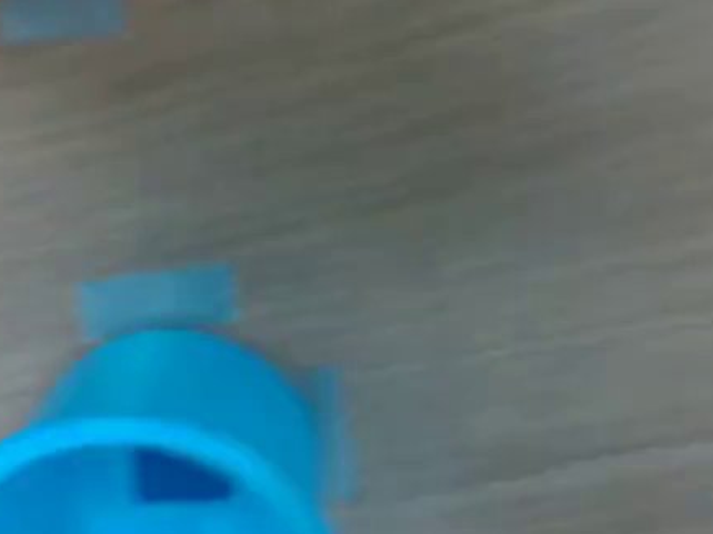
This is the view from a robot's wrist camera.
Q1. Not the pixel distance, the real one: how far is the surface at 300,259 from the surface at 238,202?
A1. About 2.3 cm.

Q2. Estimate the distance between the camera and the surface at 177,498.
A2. About 25.9 cm.

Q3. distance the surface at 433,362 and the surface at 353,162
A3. About 6.3 cm.

